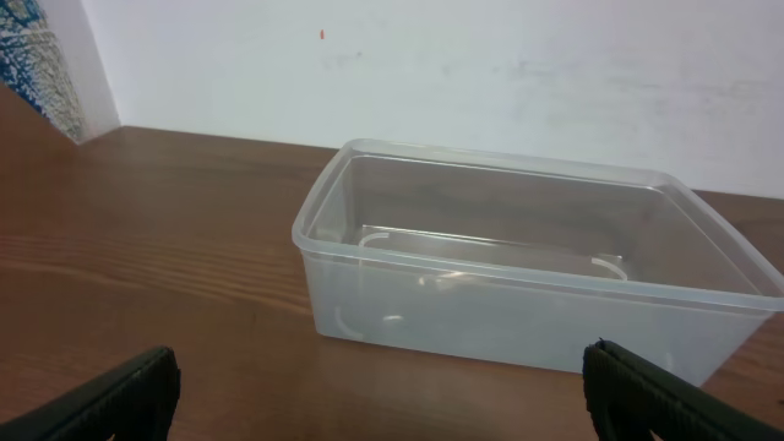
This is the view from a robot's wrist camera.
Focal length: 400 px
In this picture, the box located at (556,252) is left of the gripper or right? right
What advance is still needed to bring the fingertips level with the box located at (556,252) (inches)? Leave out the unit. 12
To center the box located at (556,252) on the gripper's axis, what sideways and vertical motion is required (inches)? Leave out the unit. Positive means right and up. (7, -6)
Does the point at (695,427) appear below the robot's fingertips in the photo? yes
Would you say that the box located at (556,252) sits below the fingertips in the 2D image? no
